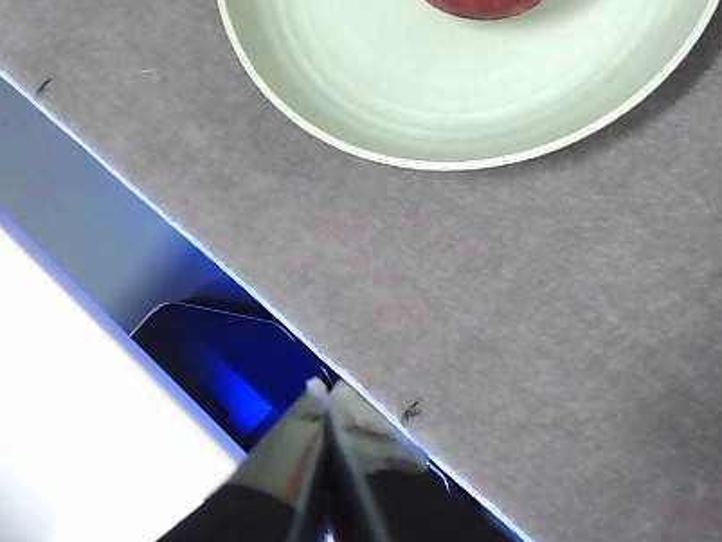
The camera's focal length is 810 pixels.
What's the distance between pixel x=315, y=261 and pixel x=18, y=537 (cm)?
That's roughly 16.4 cm.
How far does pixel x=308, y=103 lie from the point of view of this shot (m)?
About 0.329 m.
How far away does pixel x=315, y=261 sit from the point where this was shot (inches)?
Looks like 13.0 in.
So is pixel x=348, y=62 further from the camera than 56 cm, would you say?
no
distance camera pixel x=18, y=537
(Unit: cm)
About 32.8 cm.
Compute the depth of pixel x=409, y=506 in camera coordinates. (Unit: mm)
Approximately 93 mm.
